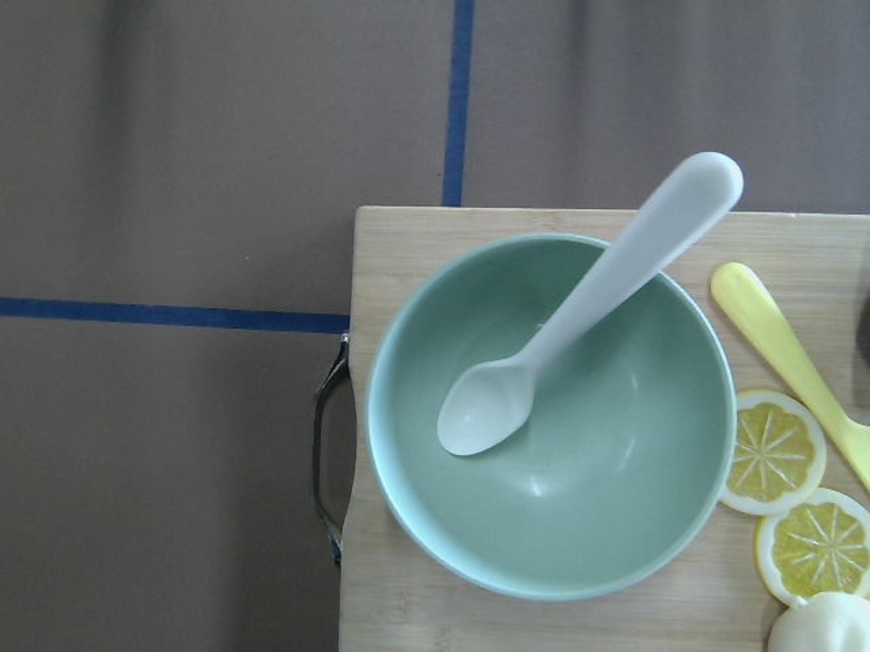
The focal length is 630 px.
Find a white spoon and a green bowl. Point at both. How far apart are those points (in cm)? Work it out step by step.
White spoon: at (487, 404), depth ≈ 27.4 cm
Green bowl: at (572, 510), depth ≈ 26.8 cm
Gap across the image ≈ 5.7 cm
Depth gap = 27.4 - 26.8 = 0.6 cm
Straight-line distance = sqrt(gap across the image^2 + depth gap^2) = sqrt(5.7^2 + 0.6^2) = 5.7 cm
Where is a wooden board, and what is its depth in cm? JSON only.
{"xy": [708, 603], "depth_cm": 30.0}
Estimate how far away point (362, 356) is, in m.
0.313
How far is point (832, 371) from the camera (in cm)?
29.9
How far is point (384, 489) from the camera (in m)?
0.240
